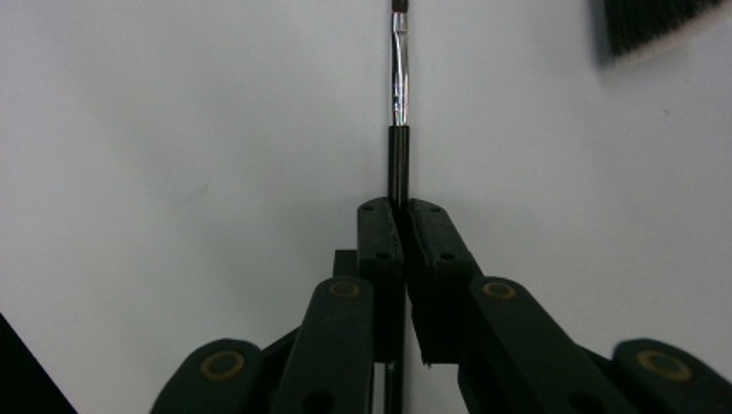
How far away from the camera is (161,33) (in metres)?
0.102

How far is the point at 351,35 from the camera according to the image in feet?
0.336

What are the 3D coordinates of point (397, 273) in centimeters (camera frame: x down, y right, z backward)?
(1.3, 0.6, -7.1)

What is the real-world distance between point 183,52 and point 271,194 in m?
0.046

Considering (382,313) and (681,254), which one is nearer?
(382,313)

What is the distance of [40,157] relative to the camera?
107 millimetres

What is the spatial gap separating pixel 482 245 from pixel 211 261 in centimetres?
7.9

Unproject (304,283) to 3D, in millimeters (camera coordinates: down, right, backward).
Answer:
(23, -18, -111)

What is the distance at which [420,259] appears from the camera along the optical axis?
7.6cm

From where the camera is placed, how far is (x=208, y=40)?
0.337ft

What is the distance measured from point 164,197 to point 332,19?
6.9 centimetres

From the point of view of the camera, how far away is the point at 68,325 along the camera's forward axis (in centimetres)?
11.2

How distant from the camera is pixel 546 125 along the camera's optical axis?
10.5 centimetres

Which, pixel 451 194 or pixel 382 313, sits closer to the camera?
pixel 382 313

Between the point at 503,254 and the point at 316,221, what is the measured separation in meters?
0.055

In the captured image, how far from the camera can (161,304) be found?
112 millimetres
